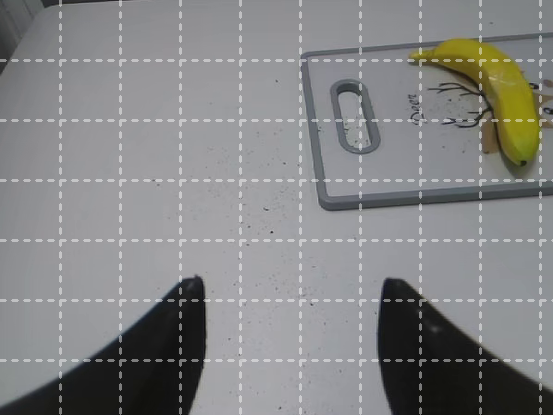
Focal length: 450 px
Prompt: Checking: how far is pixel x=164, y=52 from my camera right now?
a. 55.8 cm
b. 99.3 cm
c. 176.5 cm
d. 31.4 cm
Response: a

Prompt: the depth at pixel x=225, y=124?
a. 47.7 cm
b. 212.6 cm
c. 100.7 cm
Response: a

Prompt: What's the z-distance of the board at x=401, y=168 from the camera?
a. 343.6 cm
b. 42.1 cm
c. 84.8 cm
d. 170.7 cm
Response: b

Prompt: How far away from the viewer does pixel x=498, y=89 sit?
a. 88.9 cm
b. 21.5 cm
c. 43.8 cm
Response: c

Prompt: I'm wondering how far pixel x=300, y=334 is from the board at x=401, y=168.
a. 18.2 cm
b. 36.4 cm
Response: a

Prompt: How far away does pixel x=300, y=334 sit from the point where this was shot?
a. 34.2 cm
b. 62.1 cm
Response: a

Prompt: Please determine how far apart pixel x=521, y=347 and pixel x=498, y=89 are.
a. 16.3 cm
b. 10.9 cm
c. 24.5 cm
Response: c

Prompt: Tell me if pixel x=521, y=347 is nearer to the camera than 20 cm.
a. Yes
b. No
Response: b

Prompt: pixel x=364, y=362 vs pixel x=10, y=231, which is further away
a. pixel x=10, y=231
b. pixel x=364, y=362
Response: a

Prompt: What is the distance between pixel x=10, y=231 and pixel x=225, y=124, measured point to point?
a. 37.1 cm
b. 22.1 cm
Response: b

